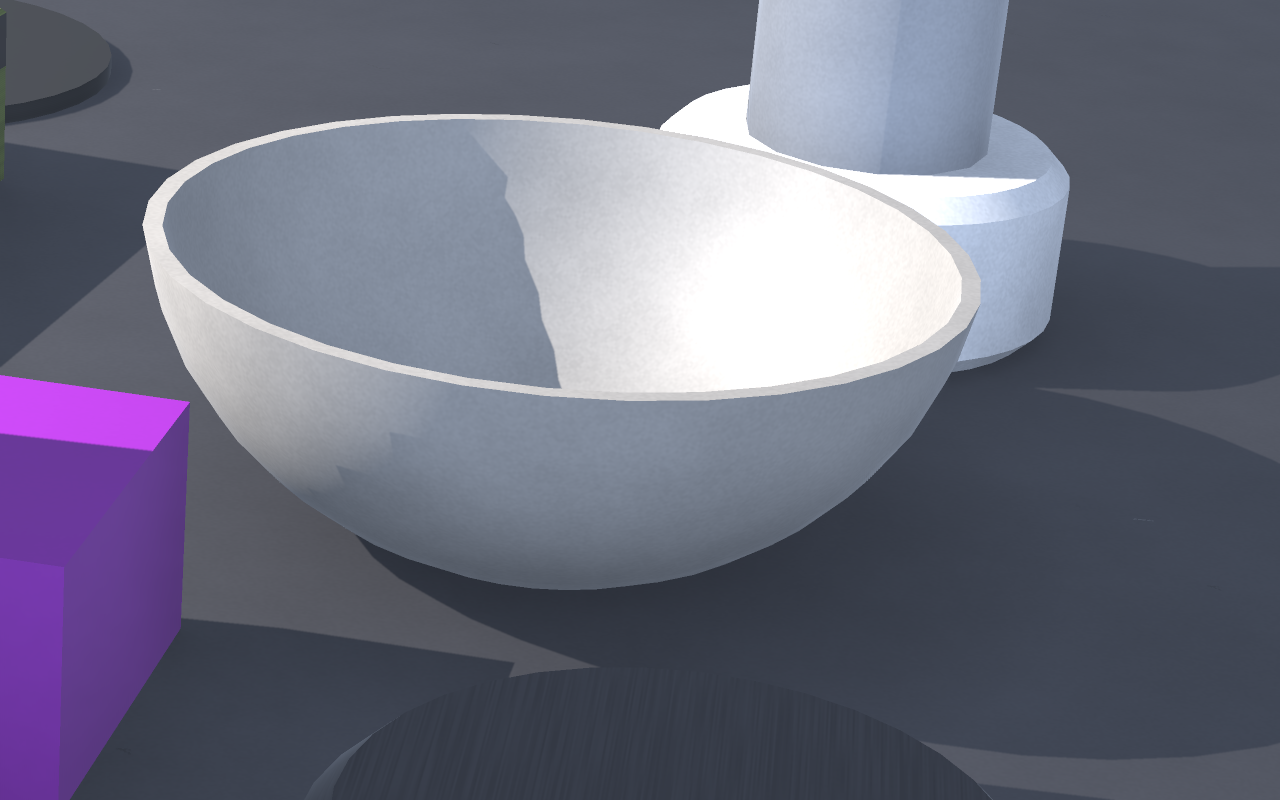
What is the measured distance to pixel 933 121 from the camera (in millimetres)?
571

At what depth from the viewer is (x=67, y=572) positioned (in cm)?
38.8

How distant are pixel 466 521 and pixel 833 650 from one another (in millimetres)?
62

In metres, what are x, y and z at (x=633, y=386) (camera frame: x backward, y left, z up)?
(-0.534, 0.001, 0.002)

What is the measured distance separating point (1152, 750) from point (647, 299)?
138 millimetres

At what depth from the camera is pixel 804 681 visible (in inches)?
17.93

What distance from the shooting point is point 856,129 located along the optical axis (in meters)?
0.57

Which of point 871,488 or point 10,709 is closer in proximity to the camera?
point 10,709

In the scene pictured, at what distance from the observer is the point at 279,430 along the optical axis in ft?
1.47

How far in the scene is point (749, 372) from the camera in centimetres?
52.8

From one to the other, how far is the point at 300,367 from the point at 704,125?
6.82 inches

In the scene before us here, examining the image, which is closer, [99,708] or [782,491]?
[99,708]

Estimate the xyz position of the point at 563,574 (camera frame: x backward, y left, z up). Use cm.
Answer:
(-45.7, 1.1, -2.6)

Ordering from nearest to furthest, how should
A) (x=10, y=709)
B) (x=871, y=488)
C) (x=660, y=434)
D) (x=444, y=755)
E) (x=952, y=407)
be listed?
1. (x=444, y=755)
2. (x=10, y=709)
3. (x=660, y=434)
4. (x=871, y=488)
5. (x=952, y=407)

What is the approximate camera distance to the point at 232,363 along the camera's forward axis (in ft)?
1.47

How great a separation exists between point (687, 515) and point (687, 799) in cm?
9.9

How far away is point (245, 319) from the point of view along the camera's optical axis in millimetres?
440
